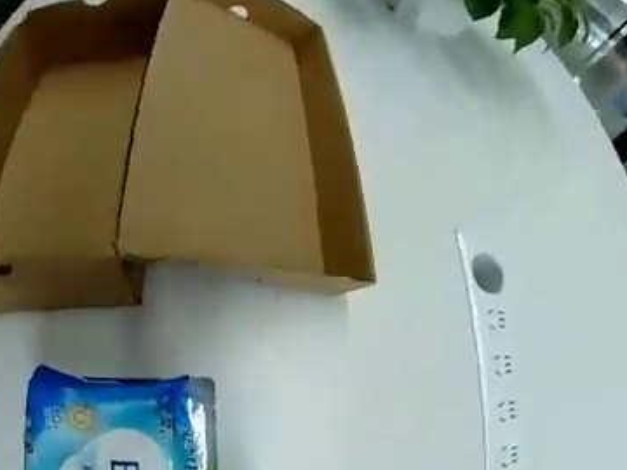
camera to point (216, 427) distance pls
No need to be exact.

21 cm or so.

I need the actual distance from point (303, 112) to point (128, 455), not the on-screen one. No need to be exact.

roughly 31 cm

camera to point (128, 455) distance pls
No need to be exact.

16 cm.

camera to point (303, 112) distance pls
No need to be exact.

Roughly 33 cm.

Estimate the real-world distance between point (305, 220) and point (408, 228). No need to be exact.

Estimated: 10 cm.

I need the actual distance from point (60, 220) to point (21, 362), not the on-screen one. No need to be exact.

They're about 11 cm apart.

Let me know the depth of point (21, 362). No need to be exact.

Approximately 19 cm.

